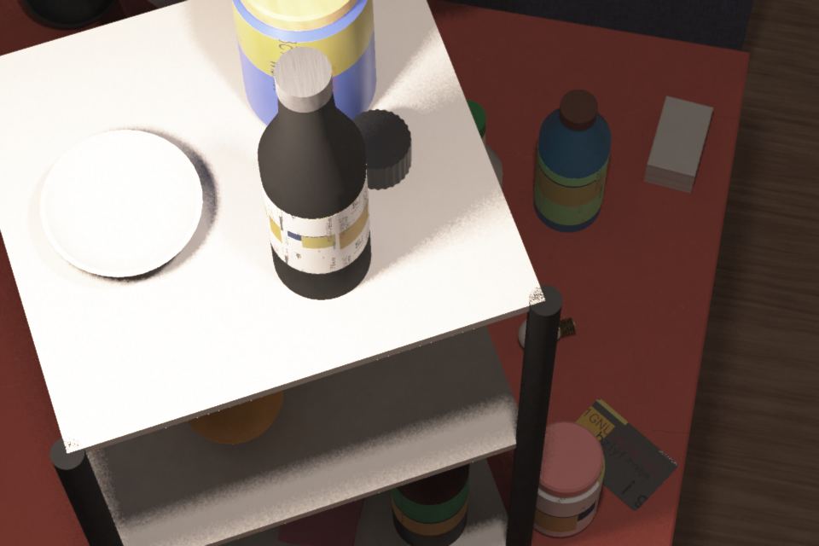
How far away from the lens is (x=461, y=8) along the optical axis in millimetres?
2073

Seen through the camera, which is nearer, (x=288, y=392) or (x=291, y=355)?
(x=291, y=355)

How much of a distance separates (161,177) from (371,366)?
285 mm

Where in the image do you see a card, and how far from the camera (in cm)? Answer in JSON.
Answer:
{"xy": [627, 455], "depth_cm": 190.3}

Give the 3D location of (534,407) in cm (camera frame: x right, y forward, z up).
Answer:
(8.3, 155.3, -8.9)

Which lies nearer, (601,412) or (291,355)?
(291,355)

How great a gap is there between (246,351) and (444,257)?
0.438 feet

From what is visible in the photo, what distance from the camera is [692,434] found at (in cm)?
278.9

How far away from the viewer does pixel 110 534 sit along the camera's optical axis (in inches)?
59.13

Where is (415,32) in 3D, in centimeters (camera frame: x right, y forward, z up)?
(0.4, 148.9, 15.2)

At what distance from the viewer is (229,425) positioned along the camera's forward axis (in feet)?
5.218

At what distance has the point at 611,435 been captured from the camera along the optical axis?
75.19 inches

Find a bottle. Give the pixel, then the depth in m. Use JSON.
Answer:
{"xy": [572, 164], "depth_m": 1.871}

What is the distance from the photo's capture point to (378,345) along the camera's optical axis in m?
1.403

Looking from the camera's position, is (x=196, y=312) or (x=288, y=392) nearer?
(x=196, y=312)

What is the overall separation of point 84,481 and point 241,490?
24.1 cm

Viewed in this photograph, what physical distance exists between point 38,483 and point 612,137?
568 millimetres

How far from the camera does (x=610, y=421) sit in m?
1.915

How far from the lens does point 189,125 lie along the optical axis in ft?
4.803
